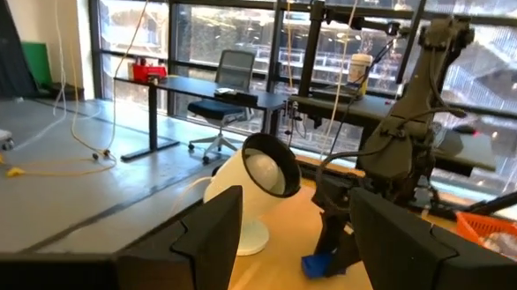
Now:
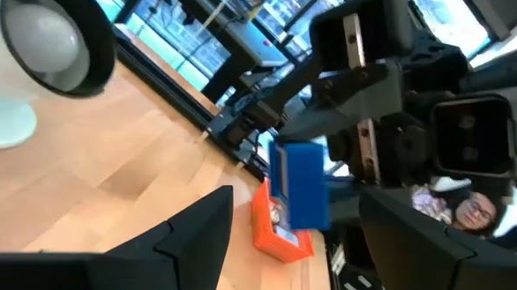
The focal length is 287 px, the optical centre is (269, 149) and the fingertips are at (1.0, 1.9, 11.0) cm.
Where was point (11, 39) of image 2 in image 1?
[252, 176]
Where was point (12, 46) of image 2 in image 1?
[254, 179]
